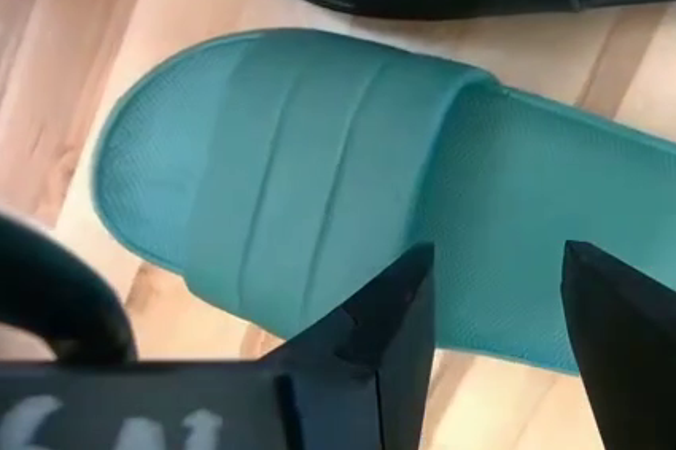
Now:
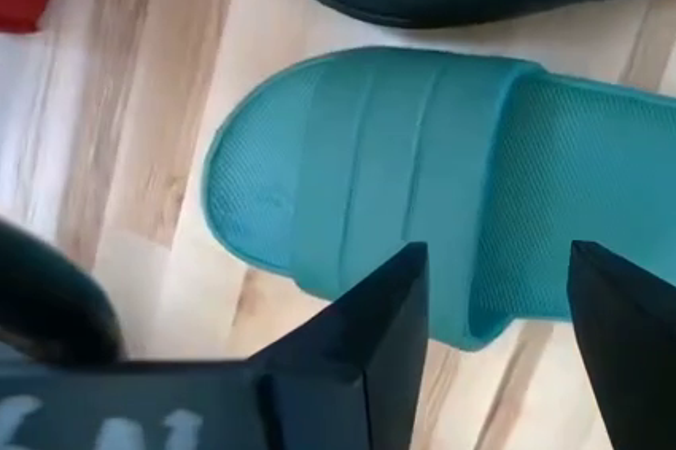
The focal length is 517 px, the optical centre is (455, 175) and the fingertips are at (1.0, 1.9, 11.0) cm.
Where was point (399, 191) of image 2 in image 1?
[319, 193]
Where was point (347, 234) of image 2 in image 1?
[253, 235]
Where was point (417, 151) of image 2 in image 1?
[344, 151]
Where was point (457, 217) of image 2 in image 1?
[382, 229]
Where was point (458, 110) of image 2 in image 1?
[397, 110]
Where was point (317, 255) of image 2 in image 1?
[216, 254]
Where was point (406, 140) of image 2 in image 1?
[333, 136]
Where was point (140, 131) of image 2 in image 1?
[31, 86]
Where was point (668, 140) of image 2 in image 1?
[619, 174]
